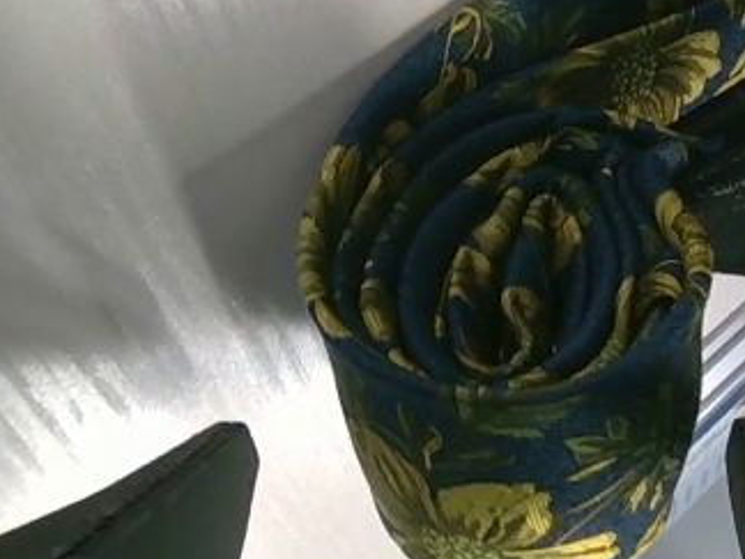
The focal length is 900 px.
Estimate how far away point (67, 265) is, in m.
0.125
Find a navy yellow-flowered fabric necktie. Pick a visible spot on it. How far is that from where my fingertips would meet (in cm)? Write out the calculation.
Where the fingertips would meet: at (486, 435), depth ≈ 14.9 cm
Navy yellow-flowered fabric necktie: at (502, 258), depth ≈ 13.7 cm
Forward = object depth − fingertip depth = 13.7 − 14.9 = -1.2 cm
Right of the fingertips ≈ 0.3 cm
Down from the fingertips ≈ -2.8 cm
Distance = √(forward² + right² + down²) = √((-1.2)² + 0.3² + (-2.8)²) = 3.1 cm
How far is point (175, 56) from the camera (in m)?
0.119
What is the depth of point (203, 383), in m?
0.158
